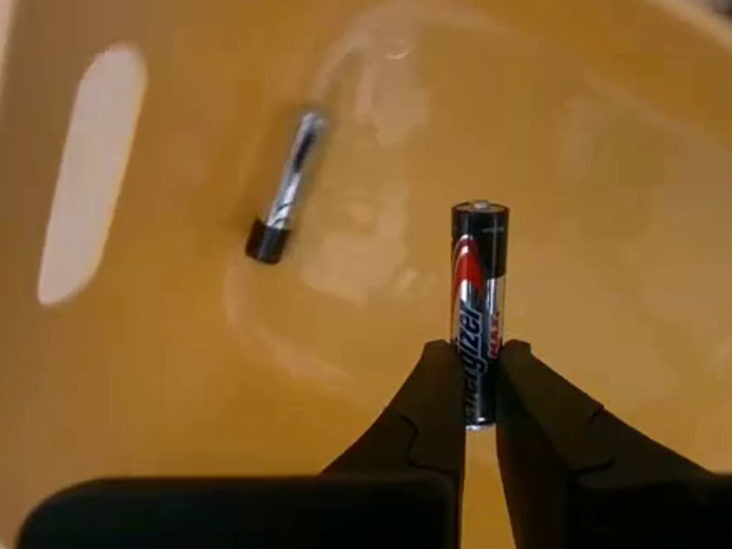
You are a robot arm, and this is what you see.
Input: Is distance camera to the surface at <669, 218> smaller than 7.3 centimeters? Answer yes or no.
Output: no
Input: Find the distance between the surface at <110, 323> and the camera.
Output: I'd say 0.122 meters.
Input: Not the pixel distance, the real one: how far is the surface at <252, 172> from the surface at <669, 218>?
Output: Approximately 0.116 meters.
